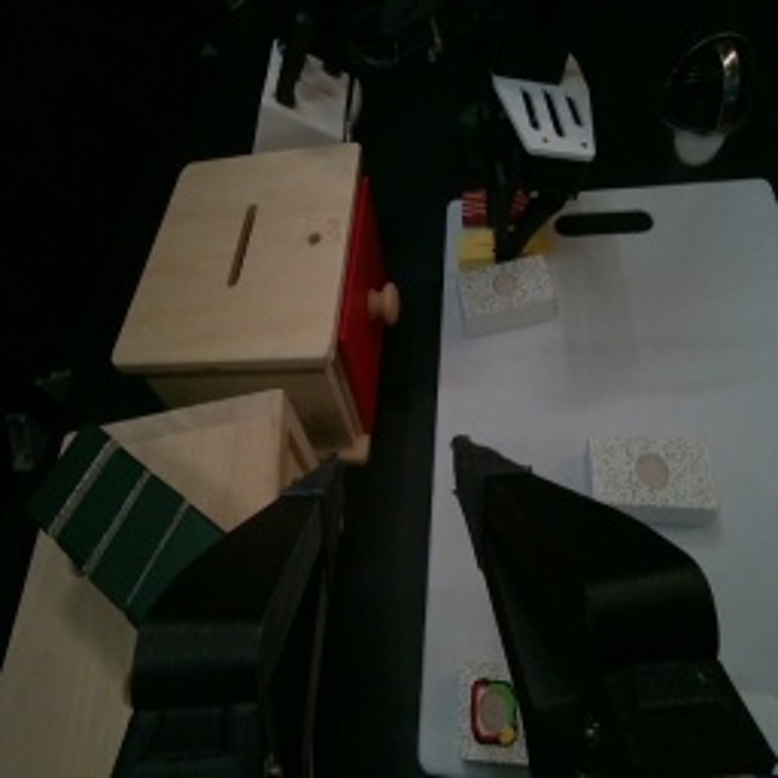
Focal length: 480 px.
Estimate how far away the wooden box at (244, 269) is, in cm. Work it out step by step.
Actual span ≈ 17.1 cm
Endpoints: (156, 241), (393, 317)
Apparent span = √((393 - 156)² + (317 - 241)²) = 249 px
Distance = focal length · actual span / apparent span = 480 · 17.1 / 249 = 33.0 cm
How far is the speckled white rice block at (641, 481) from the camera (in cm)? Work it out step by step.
Actual span ≈ 6.7 cm
Endpoints: (594, 481), (712, 481)
Apparent span = 712 - 594 = 118 px
Distance = focal length · actual span / apparent span = 480 · 6.7 / 118 = 27.3 cm
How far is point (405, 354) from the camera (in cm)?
38.2
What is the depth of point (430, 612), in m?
0.301
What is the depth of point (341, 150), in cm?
33.7
